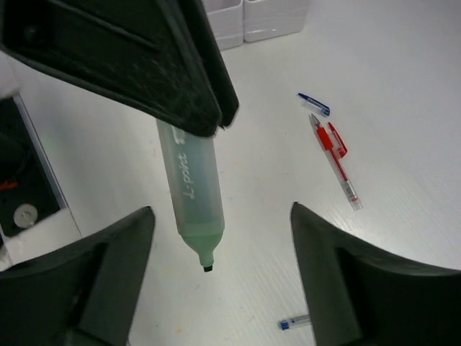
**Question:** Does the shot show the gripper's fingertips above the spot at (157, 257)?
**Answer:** yes

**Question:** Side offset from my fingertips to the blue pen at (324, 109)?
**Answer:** right: 5.0in

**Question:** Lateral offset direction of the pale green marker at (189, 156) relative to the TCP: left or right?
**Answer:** left

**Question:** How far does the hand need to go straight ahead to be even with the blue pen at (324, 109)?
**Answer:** 8.8in

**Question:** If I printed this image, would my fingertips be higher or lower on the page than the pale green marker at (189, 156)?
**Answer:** lower

